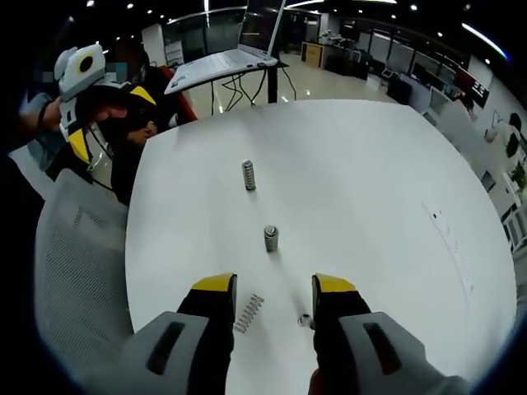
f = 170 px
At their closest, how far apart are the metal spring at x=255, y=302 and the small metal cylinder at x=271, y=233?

approx. 6 centimeters

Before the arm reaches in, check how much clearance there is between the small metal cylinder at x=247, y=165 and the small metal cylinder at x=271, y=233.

approx. 9 centimeters

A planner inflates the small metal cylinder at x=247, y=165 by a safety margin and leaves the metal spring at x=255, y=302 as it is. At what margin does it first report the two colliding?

approx. 15 centimeters

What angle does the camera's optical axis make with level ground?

approx. 54 deg

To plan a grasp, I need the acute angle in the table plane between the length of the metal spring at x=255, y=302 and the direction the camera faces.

approx. 31 deg

